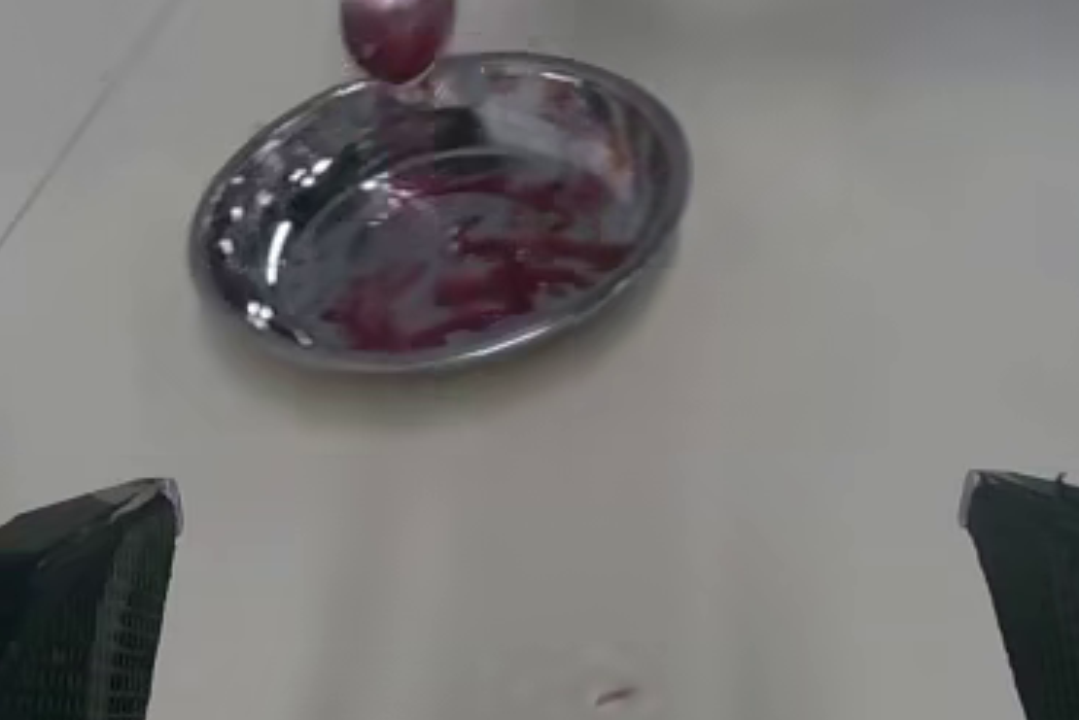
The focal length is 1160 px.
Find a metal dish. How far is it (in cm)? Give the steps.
Position in the image: (444, 225)
Opposite edges: (197, 276), (687, 154)
Span in pixels = √((687 - 197)² + (276 - 154)²) = 505 px
True span ≈ 13.6 cm
Distance = focal length × true span / span in pixels = 1160 × 13.6 / 505 = 31.2 cm
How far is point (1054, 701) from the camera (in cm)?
8.7
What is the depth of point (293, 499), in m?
0.283
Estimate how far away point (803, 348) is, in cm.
28.9
